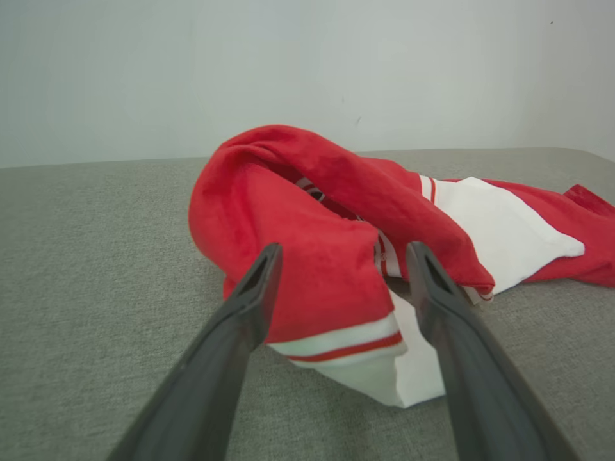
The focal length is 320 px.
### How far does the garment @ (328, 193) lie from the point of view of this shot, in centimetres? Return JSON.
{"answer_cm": 15.8}

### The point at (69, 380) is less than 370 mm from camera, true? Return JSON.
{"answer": true}

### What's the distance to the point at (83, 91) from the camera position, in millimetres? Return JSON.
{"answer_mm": 448}

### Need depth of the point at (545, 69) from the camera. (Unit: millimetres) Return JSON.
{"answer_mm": 570}

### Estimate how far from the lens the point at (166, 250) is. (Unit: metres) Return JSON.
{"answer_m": 0.225}

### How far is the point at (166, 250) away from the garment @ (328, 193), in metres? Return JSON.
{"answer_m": 0.130}

